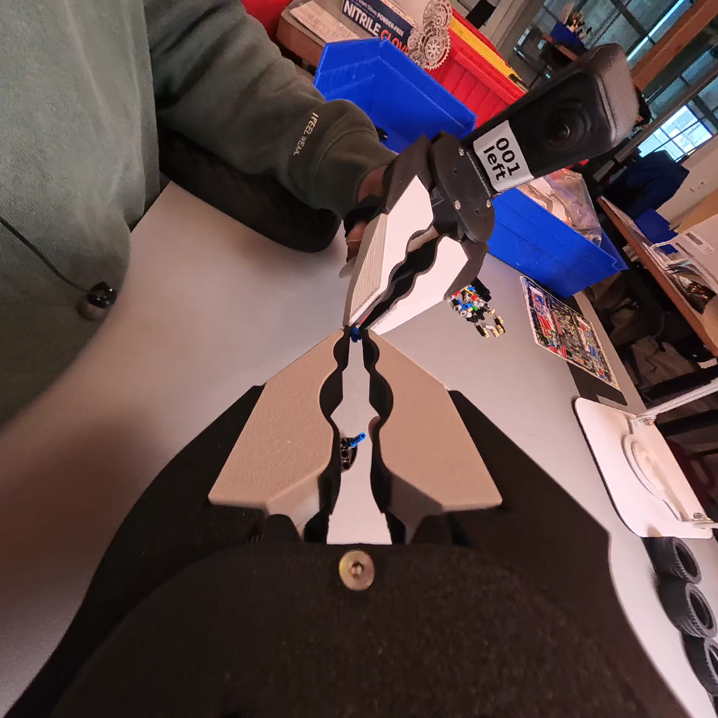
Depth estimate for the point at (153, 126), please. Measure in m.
Roughly 0.236 meters
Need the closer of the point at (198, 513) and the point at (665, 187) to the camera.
The point at (198, 513)
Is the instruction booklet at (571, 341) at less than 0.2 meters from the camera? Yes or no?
No
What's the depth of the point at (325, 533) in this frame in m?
Roughly 0.191 meters
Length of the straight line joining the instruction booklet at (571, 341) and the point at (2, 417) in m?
Roughly 0.651 meters
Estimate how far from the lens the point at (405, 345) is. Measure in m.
Roughly 0.314 meters
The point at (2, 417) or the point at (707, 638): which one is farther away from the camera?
The point at (707, 638)
